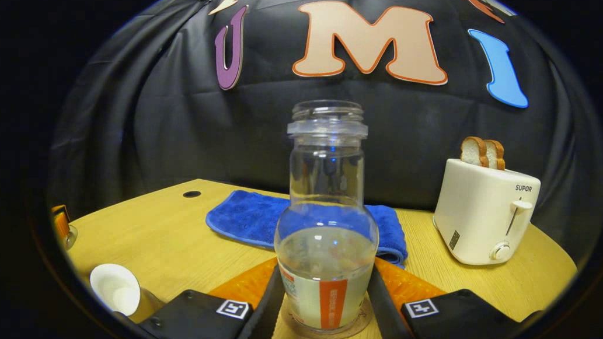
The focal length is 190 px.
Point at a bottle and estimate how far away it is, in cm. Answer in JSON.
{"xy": [326, 240], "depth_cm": 8.3}
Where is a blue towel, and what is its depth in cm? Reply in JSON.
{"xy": [243, 218], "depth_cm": 29.0}
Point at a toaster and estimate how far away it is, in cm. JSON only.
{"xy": [487, 195], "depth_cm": 17.0}
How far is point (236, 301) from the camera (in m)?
0.063
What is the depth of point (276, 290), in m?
0.093
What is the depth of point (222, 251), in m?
0.224
